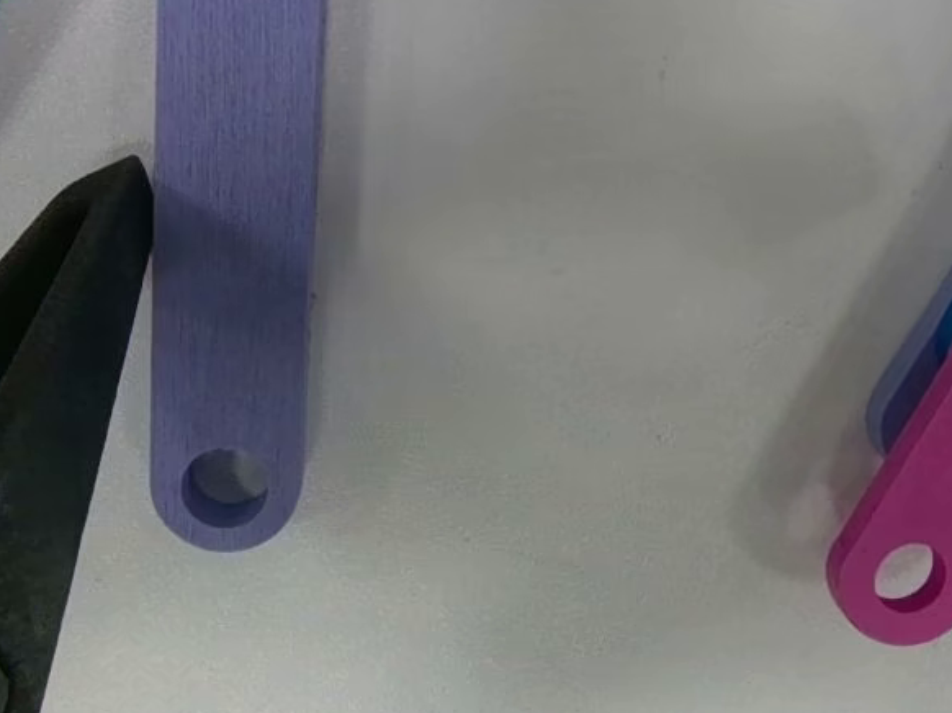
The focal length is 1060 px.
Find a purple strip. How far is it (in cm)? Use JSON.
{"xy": [239, 172], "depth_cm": 12.0}
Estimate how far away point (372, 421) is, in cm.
13.5
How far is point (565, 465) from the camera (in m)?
0.139
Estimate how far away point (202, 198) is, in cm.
12.0
